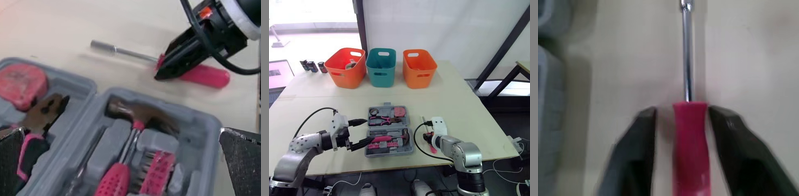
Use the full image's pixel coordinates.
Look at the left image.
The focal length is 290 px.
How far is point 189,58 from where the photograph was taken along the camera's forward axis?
0.330 meters

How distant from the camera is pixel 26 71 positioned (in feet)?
1.002

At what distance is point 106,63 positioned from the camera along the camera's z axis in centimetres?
37.3

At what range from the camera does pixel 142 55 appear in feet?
1.283

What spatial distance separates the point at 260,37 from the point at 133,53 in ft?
0.502

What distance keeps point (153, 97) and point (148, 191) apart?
5.34 inches

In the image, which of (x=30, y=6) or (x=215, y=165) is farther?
(x=30, y=6)

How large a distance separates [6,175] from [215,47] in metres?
0.276

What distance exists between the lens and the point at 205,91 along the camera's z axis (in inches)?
13.97

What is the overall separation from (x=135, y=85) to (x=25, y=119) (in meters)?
0.140

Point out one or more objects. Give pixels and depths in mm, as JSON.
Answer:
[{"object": "pliers", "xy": [33, 123], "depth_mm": 256}, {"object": "pink tape measure", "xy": [11, 82], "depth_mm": 290}, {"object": "hammer", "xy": [117, 182], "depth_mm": 222}]

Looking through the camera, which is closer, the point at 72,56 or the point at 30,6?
the point at 72,56

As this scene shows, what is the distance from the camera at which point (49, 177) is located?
214mm

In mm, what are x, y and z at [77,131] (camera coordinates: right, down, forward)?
(-48, 30, 255)

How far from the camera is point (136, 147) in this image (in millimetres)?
259

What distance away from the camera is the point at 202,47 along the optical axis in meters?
0.319

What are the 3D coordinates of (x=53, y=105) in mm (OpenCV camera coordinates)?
(-75, 7, 277)

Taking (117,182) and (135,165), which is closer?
(117,182)
